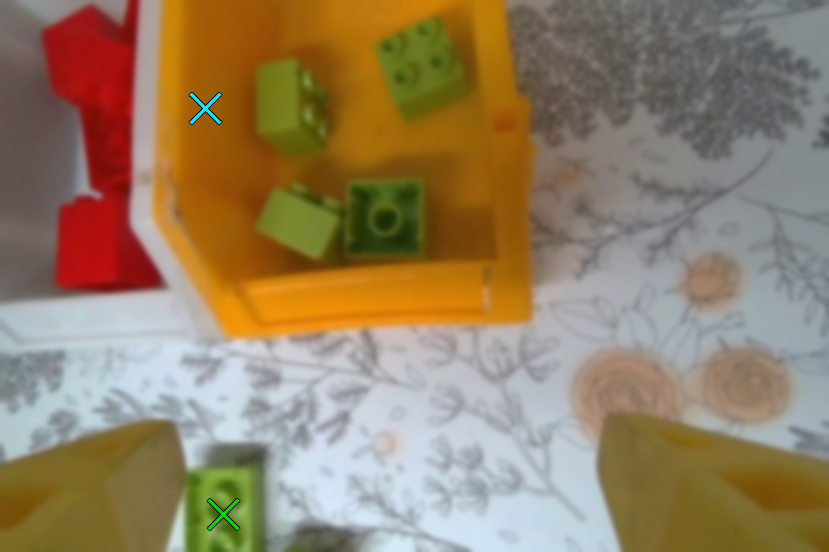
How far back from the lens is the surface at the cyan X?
I'd say 20.3 centimeters.
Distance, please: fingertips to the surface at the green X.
It's 17.6 centimeters.
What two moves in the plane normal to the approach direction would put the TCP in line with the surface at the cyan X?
Translate 6.7 centimeters left and 2.8 centimeters up.
